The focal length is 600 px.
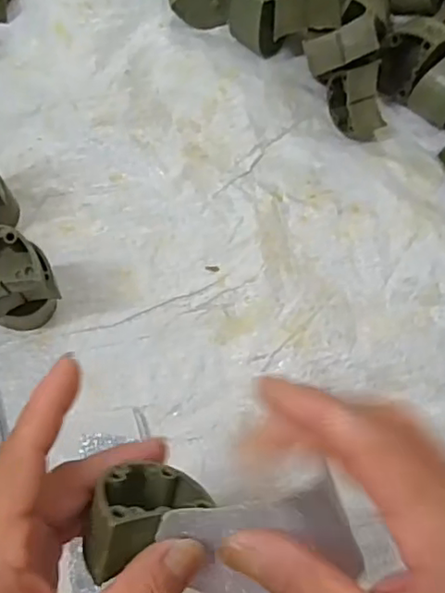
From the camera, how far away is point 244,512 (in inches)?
8.87

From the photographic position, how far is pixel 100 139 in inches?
18.12

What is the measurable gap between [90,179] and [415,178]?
23.5cm

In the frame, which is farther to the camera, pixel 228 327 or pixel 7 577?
pixel 228 327

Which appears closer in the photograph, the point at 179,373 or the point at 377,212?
the point at 179,373

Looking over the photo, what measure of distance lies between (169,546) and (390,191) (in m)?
0.327

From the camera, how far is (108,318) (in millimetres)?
410

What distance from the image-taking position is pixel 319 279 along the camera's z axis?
0.427m

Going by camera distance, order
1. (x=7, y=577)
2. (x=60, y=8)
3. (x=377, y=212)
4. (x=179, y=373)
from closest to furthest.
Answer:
(x=7, y=577) < (x=179, y=373) < (x=377, y=212) < (x=60, y=8)

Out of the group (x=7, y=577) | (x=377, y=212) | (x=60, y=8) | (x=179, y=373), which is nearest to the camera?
(x=7, y=577)

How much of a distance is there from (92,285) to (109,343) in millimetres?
46

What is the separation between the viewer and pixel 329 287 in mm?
428

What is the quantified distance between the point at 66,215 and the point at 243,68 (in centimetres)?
18.3

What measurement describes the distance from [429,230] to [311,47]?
0.148 m

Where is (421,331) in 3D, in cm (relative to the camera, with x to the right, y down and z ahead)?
(12.7, 2.6, 42.1)

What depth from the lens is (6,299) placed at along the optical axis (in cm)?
36.9

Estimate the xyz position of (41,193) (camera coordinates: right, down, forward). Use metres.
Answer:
(-0.135, -0.074, 0.442)

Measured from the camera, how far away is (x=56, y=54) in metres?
0.491

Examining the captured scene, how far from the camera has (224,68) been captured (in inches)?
19.71

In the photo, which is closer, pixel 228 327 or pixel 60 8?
pixel 228 327

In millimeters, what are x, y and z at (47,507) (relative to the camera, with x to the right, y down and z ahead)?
(-67, 81, 216)

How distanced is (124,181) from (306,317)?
166 mm

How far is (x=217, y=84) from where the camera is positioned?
495 mm
